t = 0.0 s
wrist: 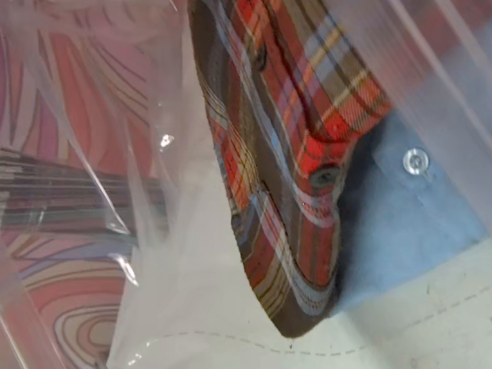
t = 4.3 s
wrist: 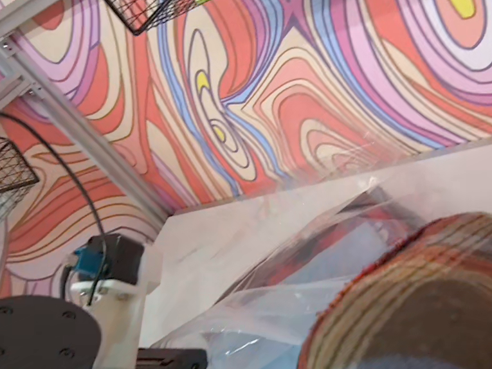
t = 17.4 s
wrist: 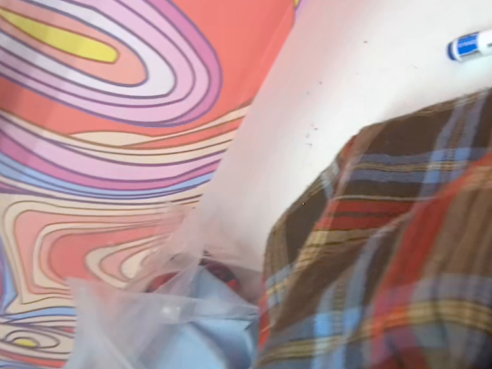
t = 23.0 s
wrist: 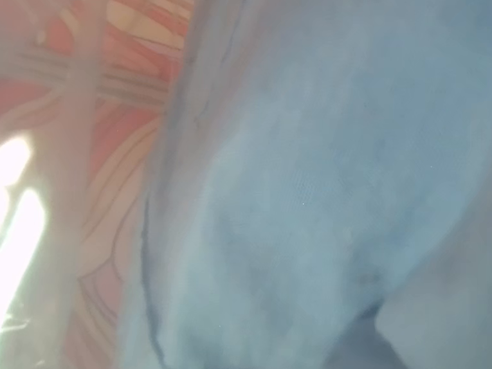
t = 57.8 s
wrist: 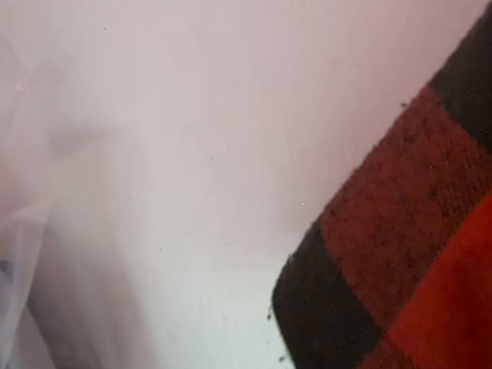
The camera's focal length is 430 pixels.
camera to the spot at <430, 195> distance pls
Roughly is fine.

83 mm

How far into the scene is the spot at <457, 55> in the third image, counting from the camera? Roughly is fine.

285 mm

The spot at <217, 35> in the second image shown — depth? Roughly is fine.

717 mm

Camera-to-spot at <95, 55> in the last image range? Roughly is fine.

216 mm

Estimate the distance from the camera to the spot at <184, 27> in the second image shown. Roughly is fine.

732 mm

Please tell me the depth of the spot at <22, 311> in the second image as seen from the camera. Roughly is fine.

250 mm

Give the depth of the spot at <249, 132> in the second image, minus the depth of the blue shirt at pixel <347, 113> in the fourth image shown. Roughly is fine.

759 mm

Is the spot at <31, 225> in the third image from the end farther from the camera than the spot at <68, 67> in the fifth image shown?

yes

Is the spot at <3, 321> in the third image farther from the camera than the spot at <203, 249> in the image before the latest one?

yes

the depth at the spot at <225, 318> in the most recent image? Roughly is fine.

160 mm

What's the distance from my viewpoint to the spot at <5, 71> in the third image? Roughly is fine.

612 mm

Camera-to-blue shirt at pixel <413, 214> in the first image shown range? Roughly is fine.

199 mm

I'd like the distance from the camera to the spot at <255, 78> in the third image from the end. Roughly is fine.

661 mm

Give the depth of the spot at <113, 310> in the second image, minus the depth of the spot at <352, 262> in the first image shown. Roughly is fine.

86 mm

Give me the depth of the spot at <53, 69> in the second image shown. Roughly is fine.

912 mm

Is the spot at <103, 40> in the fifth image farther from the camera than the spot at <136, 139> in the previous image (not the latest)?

no

